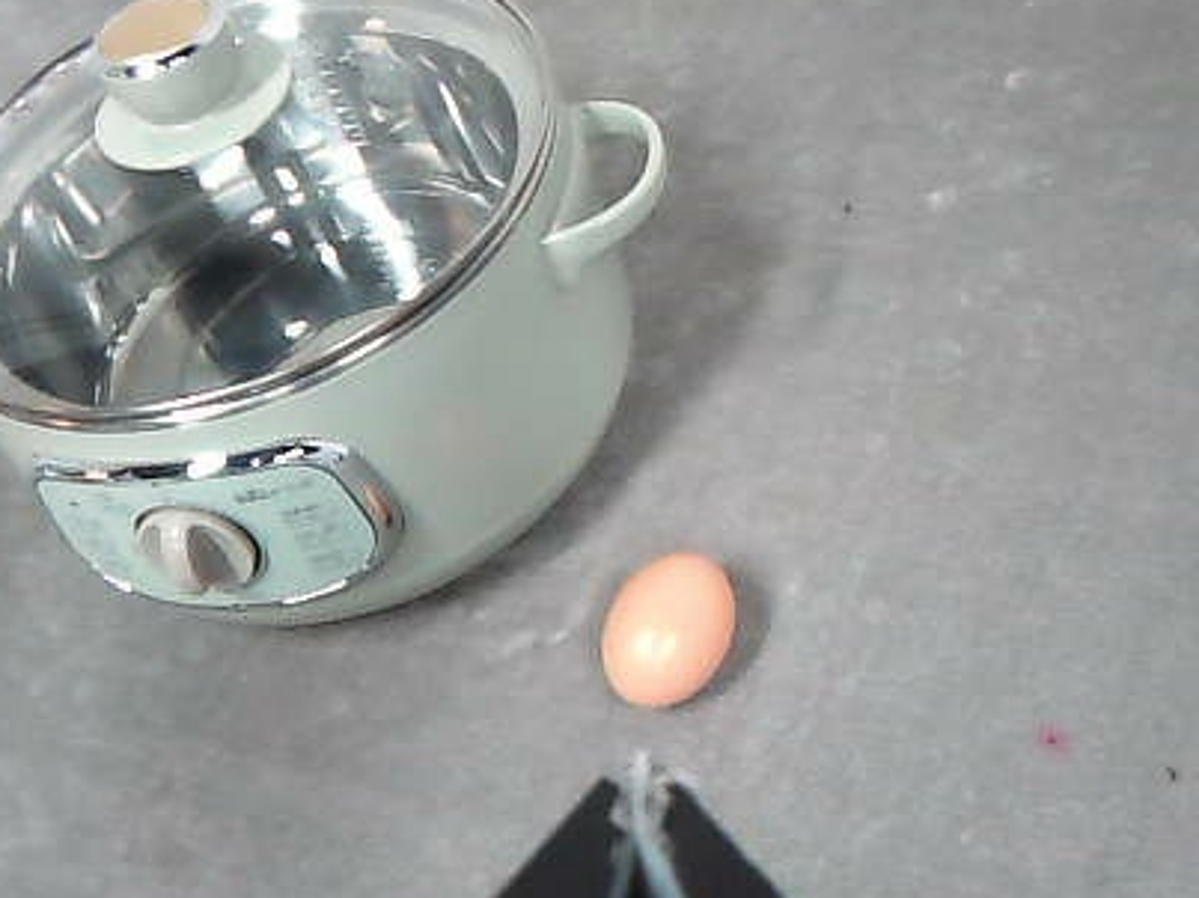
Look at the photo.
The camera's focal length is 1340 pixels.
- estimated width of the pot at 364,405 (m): 0.236
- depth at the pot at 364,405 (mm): 422
